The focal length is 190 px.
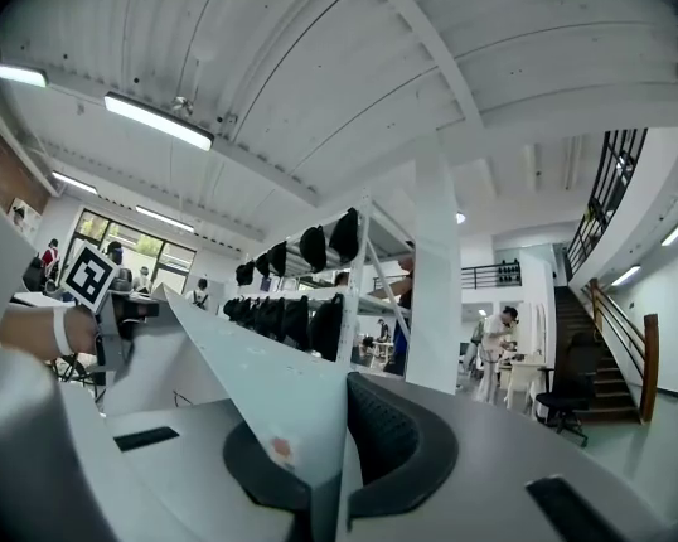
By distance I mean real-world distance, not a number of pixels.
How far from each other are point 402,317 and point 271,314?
2.434 ft

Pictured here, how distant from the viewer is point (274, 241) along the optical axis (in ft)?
11.008

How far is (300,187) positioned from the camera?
2179 mm

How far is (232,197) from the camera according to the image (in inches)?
104.09

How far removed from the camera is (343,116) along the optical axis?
133.1 cm

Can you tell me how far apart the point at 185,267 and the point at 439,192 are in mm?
5708

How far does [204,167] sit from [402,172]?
7.854 feet

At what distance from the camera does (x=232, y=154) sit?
166.4cm

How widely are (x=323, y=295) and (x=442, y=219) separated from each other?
2.768ft

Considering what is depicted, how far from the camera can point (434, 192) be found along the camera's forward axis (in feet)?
3.751

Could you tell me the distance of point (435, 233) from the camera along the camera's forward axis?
105.8 centimetres

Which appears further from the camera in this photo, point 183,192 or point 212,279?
point 212,279

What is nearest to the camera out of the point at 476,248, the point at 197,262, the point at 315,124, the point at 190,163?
the point at 315,124

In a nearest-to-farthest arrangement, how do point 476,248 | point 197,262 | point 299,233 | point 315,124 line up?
point 299,233 < point 315,124 < point 197,262 < point 476,248

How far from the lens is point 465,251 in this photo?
5.703 meters

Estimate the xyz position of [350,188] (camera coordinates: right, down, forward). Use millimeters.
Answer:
(115, -847, 1871)

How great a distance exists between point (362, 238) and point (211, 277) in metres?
4.934

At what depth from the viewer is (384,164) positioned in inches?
62.40

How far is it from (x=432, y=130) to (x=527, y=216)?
5676 millimetres

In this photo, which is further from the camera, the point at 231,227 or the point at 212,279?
the point at 212,279

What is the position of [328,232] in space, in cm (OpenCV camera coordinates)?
(-6.4, -22.5, 110.5)

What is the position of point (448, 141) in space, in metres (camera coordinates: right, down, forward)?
(0.823, -1.013, 1.186)

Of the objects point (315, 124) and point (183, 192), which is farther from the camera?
point (183, 192)
